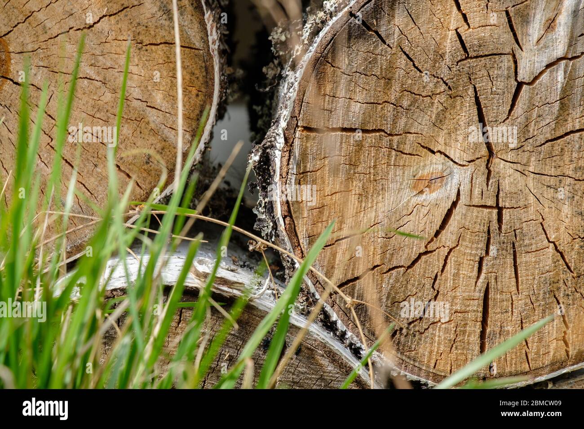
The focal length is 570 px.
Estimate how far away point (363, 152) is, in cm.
46.7
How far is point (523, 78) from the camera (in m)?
0.464
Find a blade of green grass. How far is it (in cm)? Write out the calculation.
Position in the image: (275, 315)
Edges: (232, 387), (333, 221)
Span in the image = sqrt((333 - 232)**2 + (387 - 221)**2) = 194 px
Physical span ~ 11.0 cm
Distance from the camera = focal length * physical span / span in the image = 570 * 11.0 / 194 = 32.3 cm
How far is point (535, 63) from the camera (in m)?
0.463
